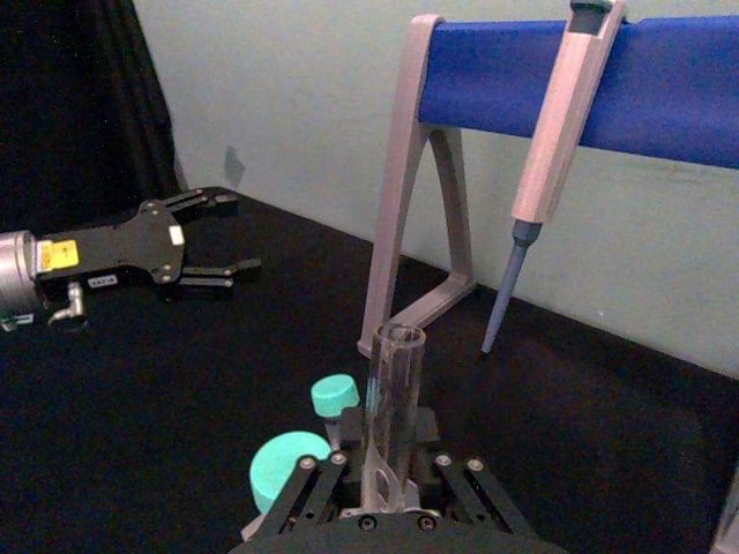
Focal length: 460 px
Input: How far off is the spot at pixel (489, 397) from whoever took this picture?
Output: 37.3 cm.
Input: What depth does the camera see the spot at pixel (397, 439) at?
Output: 14.0 cm.
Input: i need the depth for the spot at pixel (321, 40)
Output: 54.8 cm.
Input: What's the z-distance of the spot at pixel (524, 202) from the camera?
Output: 26.9 cm.
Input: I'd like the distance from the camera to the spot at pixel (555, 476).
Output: 30.9 cm.
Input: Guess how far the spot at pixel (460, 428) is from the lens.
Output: 34.8 cm.
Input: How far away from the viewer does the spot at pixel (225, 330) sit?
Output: 47.0 cm.
